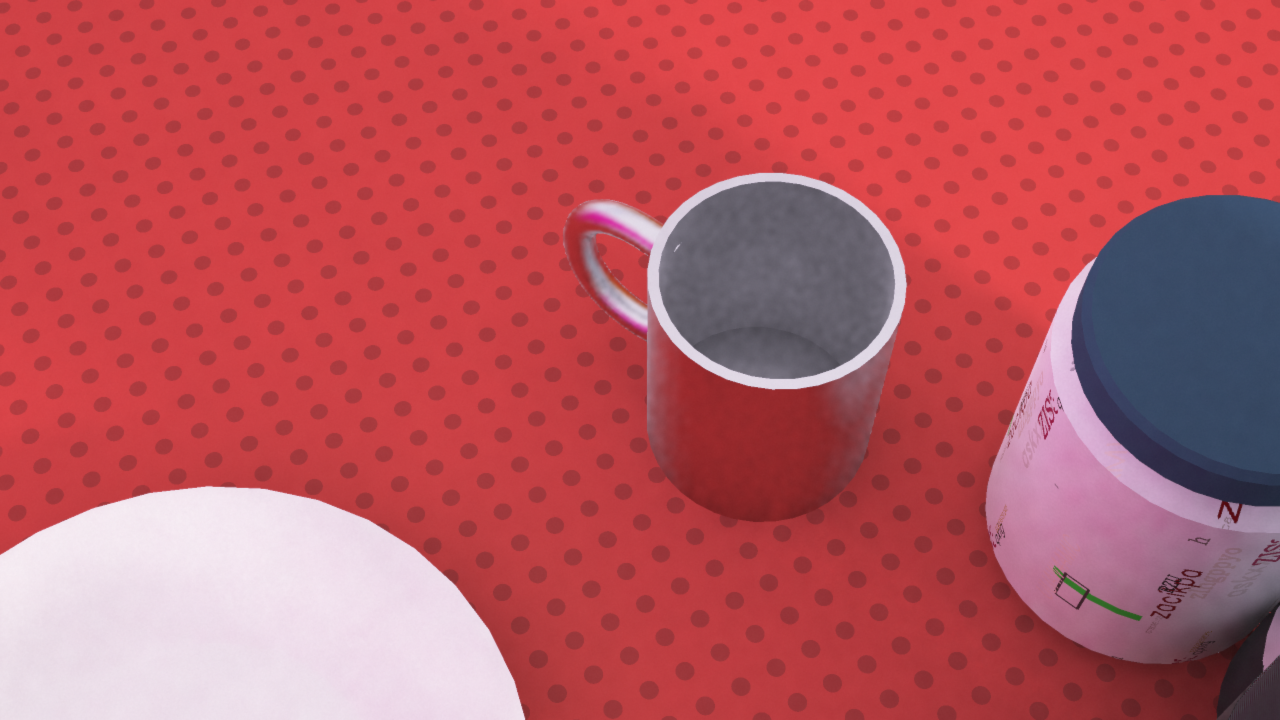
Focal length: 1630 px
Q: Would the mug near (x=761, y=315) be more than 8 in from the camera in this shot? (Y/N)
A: Y
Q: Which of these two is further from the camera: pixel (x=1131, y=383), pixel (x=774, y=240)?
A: Pixel (x=774, y=240)
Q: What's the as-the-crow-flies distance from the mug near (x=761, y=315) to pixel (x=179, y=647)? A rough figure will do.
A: Approximately 8 in
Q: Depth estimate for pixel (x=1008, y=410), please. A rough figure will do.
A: Approximately 20 in
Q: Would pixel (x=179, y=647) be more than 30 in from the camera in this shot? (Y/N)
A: N
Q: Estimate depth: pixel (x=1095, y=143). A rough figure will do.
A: Approximately 22 in
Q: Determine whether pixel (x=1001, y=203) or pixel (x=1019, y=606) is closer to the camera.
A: Pixel (x=1019, y=606)
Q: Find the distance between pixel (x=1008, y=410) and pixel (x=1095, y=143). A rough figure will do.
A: Approximately 4 in
